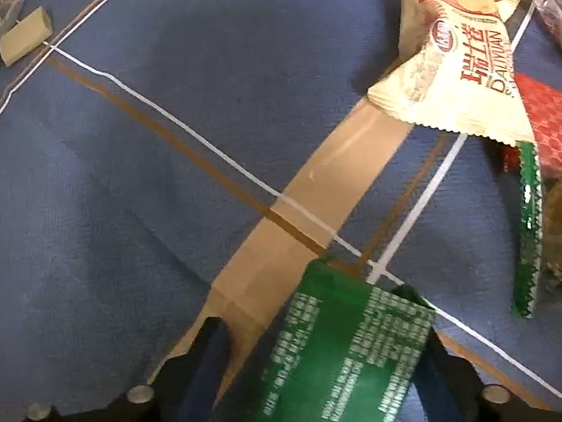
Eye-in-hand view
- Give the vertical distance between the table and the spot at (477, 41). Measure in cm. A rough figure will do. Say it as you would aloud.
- three centimetres
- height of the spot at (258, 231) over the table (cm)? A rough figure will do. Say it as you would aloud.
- zero centimetres
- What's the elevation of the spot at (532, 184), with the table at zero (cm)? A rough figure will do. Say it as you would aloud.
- two centimetres
